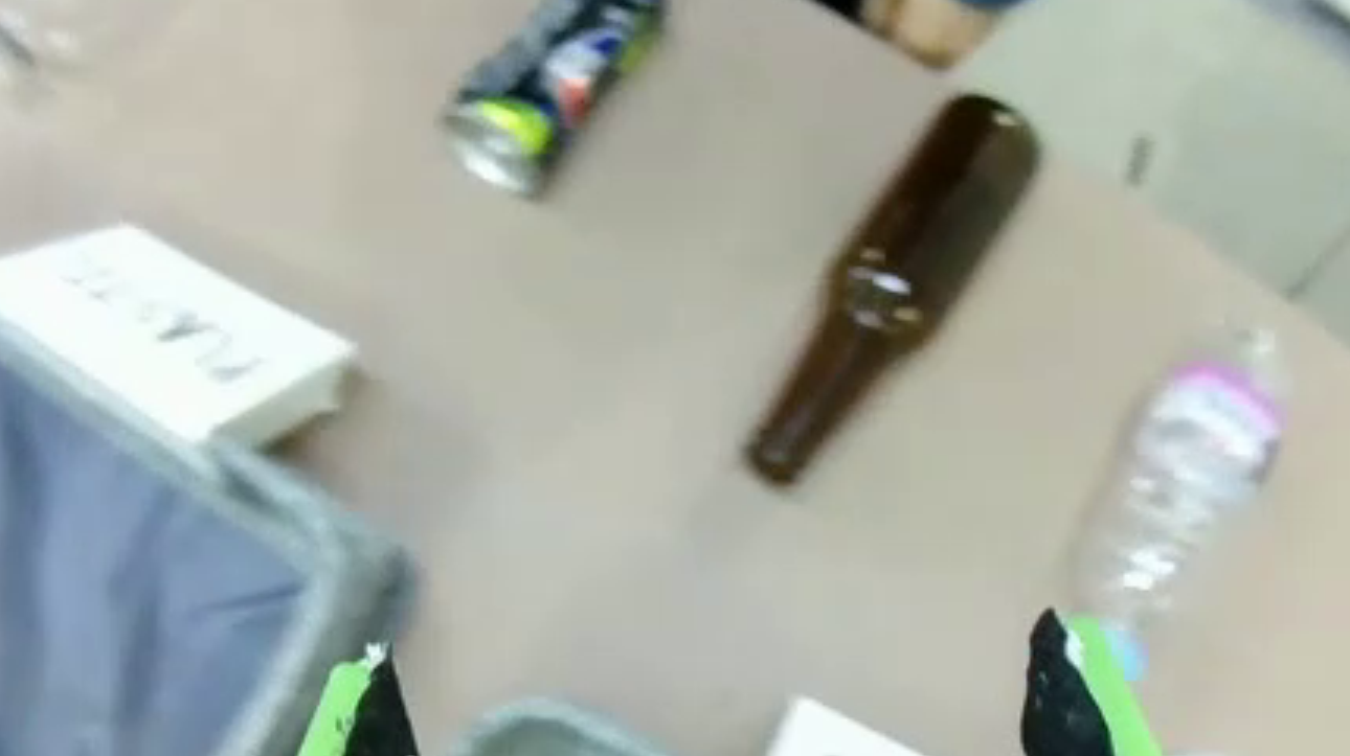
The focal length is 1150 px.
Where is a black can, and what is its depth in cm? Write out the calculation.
Location: (529, 98)
Edge pixels: (516, 37), (599, 99)
Size in the image = √((599 - 516)² + (99 - 37)²) = 104 px
Real size ≈ 4.6 cm
Distance from the camera = focal length · real size / size in the image = 1150 · 4.6 / 104 = 50.9 cm
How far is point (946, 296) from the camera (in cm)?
46.3
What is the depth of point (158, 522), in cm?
45.3
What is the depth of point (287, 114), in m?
0.516
